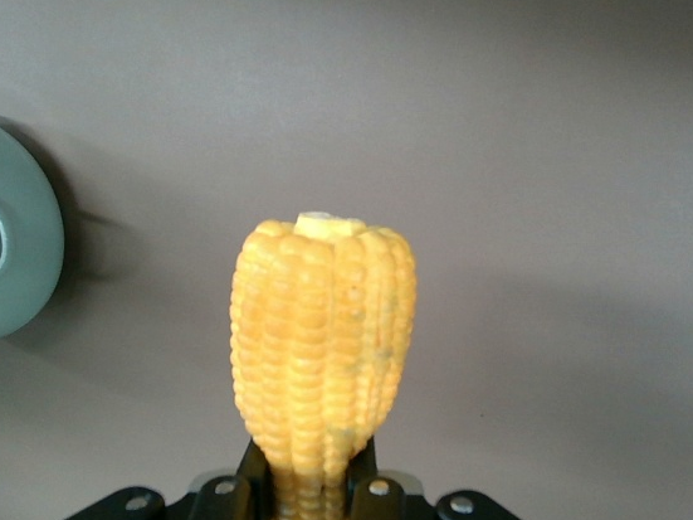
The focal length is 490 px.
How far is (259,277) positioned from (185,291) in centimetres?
43.4

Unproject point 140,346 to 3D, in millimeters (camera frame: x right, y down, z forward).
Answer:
(-232, 98, 544)

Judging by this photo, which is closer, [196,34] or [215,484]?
[215,484]

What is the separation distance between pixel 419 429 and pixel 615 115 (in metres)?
0.34

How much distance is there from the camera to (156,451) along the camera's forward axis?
56.3 centimetres

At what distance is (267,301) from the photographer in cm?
11.4

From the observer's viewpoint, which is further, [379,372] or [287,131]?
[287,131]

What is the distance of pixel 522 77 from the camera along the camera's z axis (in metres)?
0.42

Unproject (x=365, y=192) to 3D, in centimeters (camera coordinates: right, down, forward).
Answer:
(1.8, -6.4, 46.6)

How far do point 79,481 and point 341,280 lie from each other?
644mm

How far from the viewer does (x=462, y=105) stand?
436 millimetres

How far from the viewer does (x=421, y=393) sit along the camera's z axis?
0.49 m

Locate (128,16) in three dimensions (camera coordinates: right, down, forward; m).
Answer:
(-0.214, -0.239, 0.484)

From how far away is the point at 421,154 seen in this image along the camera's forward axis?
17.72 inches

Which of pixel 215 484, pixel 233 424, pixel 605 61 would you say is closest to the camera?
pixel 215 484

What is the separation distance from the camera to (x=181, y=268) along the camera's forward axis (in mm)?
517

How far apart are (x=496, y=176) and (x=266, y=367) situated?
371mm

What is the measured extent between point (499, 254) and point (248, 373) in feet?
1.21

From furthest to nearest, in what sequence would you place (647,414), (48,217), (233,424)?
(233,424) > (48,217) > (647,414)

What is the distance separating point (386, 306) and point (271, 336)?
28 mm

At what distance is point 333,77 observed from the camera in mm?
455

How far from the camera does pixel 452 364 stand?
1.563 ft

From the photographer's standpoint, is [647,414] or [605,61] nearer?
[605,61]
